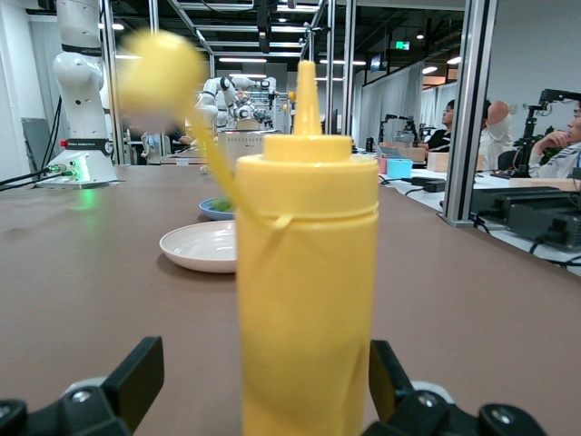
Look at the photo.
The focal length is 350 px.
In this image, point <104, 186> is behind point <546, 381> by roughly 85.7 centimeters.
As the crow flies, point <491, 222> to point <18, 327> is 78.8 centimeters.
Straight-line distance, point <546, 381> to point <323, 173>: 25.3 centimeters.
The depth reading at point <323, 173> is 12.5 centimeters.
